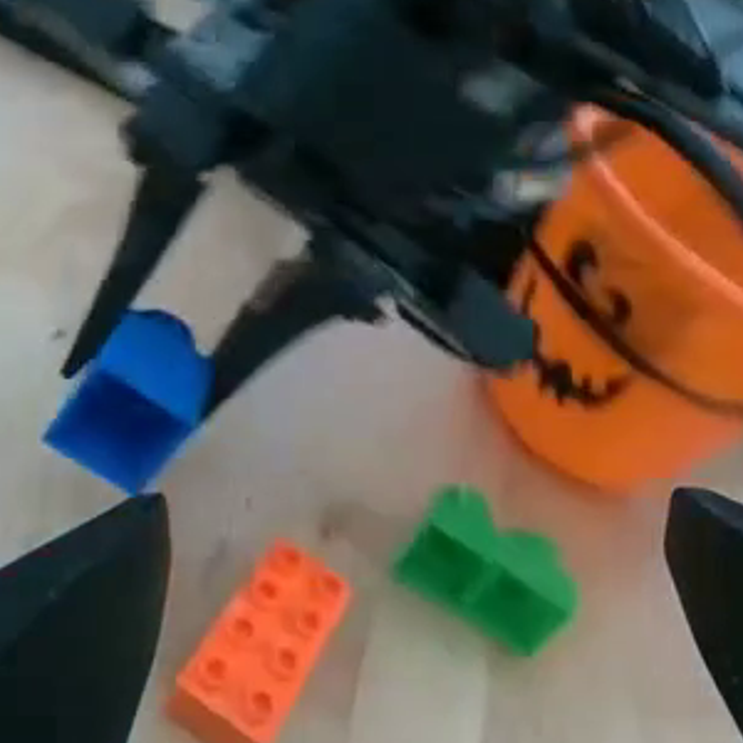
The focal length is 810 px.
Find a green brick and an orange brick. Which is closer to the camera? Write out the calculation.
Green brick: at (486, 570), depth ≈ 28.9 cm
Orange brick: at (243, 677), depth ≈ 23.2 cm
Comparison: 23.2 < 28.9
Closer: orange brick
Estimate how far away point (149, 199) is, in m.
0.23
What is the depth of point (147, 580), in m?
0.10
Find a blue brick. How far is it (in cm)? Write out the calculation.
Location: (127, 419)
Opposite edges: (90, 366), (189, 432)
Apparent size = √((189 - 90)² + (432 - 366)²) = 119 px
True size ≈ 3.2 cm
Depth = focal length × true size / apparent size = 810 × 3.2 / 119 = 21.8 cm
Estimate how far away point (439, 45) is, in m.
0.19
